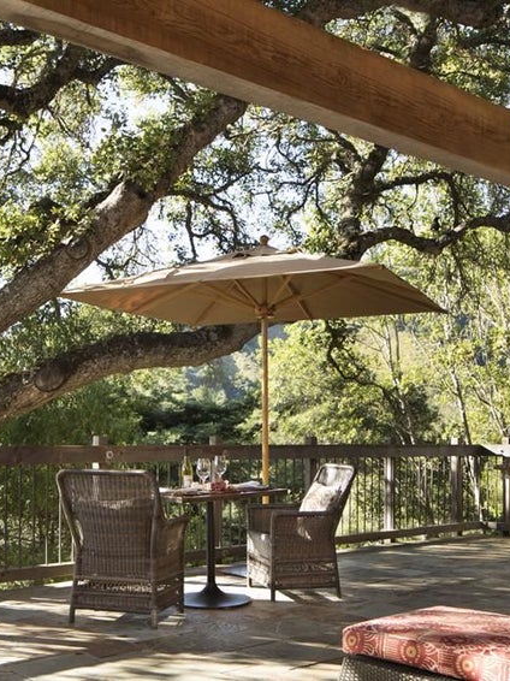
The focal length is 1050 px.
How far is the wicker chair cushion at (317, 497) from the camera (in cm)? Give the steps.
Edge pixels: (299, 510), (339, 490)
Physical span ≈ 28.3 cm
Span in the image = sqrt((339 - 299)^2 + (510 - 490)^2) = 45 px
Depth = focal length * physical span / span in the image = 1050 * 28.3 / 45 = 660.3 cm
